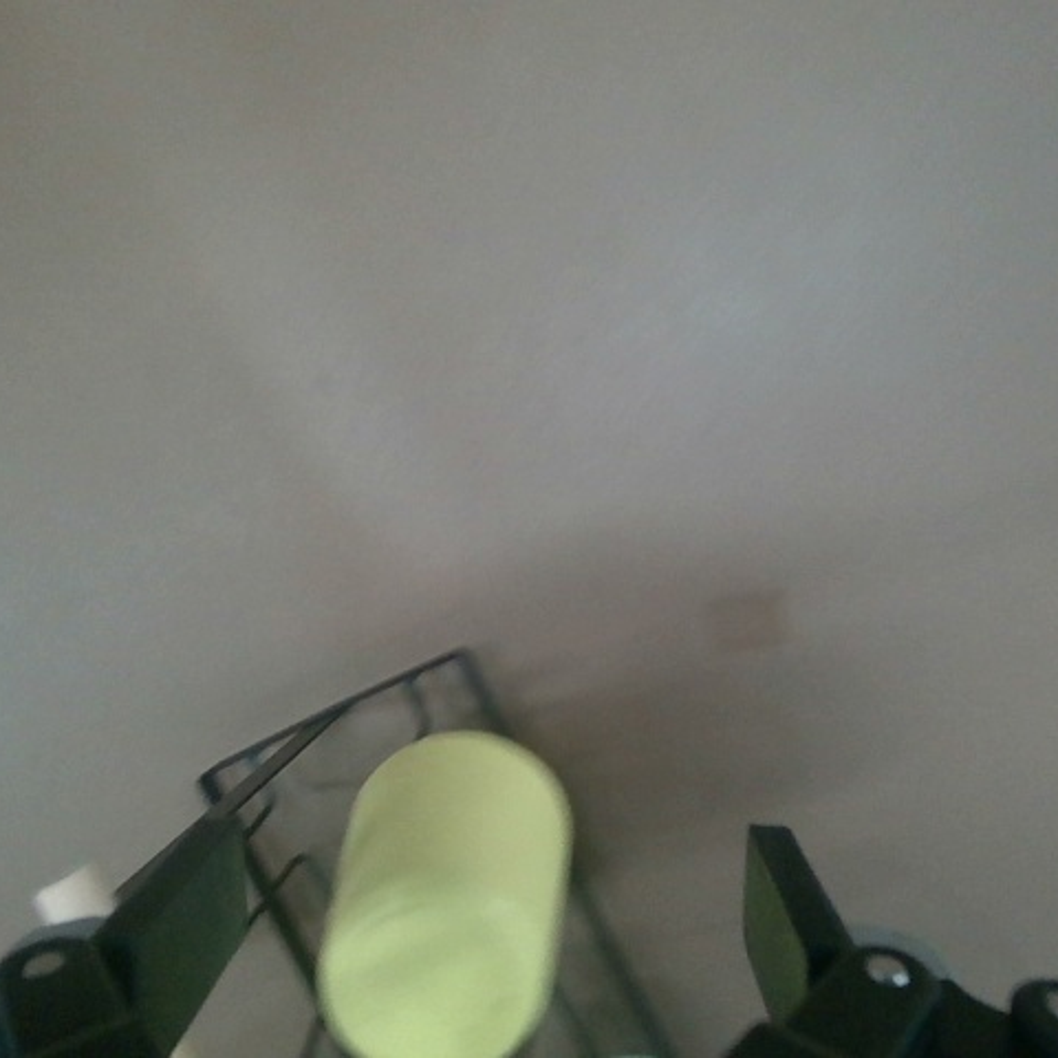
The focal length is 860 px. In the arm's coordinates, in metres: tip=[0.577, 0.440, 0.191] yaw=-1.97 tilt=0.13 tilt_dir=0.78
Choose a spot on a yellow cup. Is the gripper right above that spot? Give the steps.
Yellow cup: pixel (444, 895)
Where the gripper would land: (583, 643)
Error right in the picture ≈ -0.022 m
Error up in the picture ≈ -0.032 m
Picture right, in the arm's axes = (cos(yaw), sin(yaw)) = (cos(-1.97), sin(-1.97)) = (-0.389, -0.921)
Picture up, in the arm's axes = (-sin(yaw), cos(yaw)) = (0.921, -0.389)
Move = error right × picture right + error up × picture up = -0.022 × (-0.389, -0.921) + (-0.032) × (0.921, -0.389) = (-0.021, 0.033) m
Target = tip + move = (0.577, 0.440) + (-0.021, 0.033) = (0.556, 0.473) m
Distance to move = √((-0.021)² + 0.033²) = 0.039 m
Lined up (within 0.02 m)? 0.039 ≥ 0.02, so no
